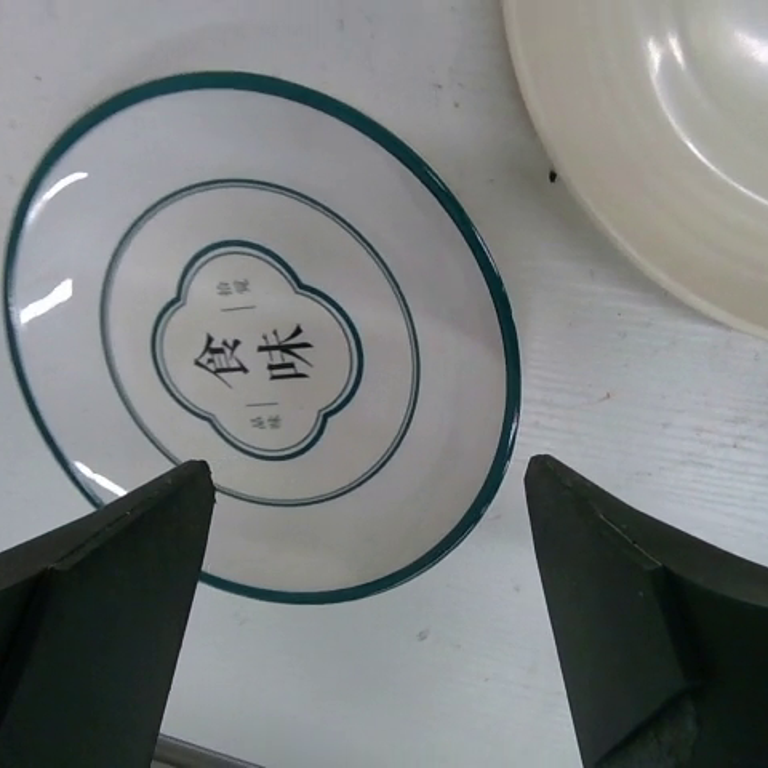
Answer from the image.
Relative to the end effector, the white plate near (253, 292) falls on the left.
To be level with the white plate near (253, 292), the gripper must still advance 8.3 centimeters.
